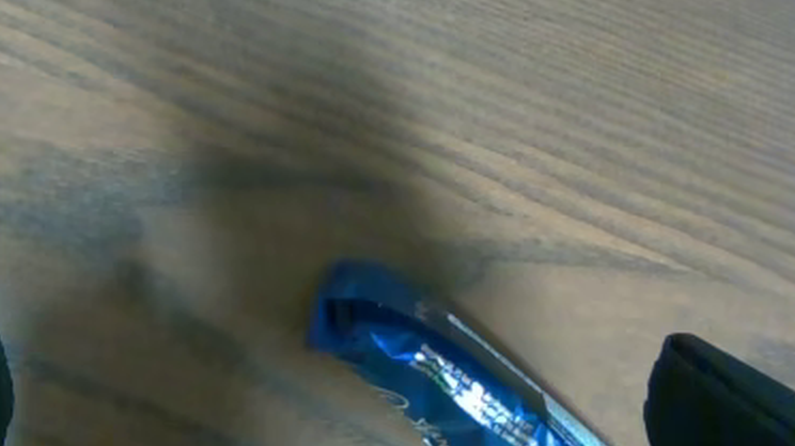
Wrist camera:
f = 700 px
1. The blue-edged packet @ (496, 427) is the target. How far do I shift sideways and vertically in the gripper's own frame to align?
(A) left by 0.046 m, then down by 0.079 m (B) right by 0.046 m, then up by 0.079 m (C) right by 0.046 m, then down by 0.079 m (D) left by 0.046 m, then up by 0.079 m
C
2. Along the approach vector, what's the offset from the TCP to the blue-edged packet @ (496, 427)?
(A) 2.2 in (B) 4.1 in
A
